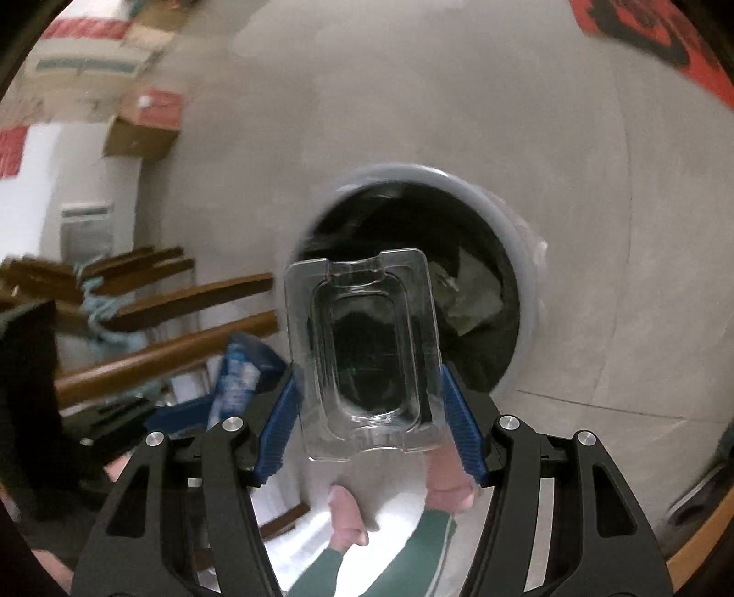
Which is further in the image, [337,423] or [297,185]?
[297,185]

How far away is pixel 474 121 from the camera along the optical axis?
37.0 cm

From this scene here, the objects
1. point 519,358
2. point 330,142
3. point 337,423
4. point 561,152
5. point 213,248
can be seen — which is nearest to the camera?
point 337,423

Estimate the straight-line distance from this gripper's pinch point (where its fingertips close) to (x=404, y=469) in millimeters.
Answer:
529

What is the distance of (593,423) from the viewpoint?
12.89 inches

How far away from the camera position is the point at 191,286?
2.853 feet

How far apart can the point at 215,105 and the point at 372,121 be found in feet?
2.327

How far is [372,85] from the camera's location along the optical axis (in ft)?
1.459

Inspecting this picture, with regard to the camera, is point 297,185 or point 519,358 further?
point 297,185

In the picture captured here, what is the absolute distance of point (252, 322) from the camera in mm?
508

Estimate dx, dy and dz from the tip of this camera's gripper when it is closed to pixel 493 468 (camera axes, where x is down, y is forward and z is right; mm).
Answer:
(9, -69, 32)

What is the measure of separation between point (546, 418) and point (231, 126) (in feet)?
3.539

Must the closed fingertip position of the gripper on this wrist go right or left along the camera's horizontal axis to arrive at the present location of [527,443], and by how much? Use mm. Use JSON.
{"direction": "right", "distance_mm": 44}

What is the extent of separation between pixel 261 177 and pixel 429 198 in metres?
0.574

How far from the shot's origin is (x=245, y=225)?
67.2 cm

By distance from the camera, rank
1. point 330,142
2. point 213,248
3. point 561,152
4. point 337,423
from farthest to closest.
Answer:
point 213,248 → point 330,142 → point 561,152 → point 337,423

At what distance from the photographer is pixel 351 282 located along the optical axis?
126mm

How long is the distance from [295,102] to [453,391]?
0.710 meters

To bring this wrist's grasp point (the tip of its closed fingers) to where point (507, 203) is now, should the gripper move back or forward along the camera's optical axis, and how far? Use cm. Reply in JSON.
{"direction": "forward", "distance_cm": 24.4}

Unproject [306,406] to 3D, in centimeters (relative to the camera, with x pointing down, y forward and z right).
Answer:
(4.5, 10.9, -2.6)

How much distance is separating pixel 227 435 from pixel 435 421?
3.29 inches

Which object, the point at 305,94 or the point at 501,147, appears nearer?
the point at 501,147

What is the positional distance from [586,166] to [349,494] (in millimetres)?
907

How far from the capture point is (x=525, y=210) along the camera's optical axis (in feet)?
1.183

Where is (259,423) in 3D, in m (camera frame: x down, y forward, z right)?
(0.038, 0.076, -0.034)

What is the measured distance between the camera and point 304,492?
751 mm

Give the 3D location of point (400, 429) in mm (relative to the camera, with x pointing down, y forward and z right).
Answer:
(57, 114, 14)
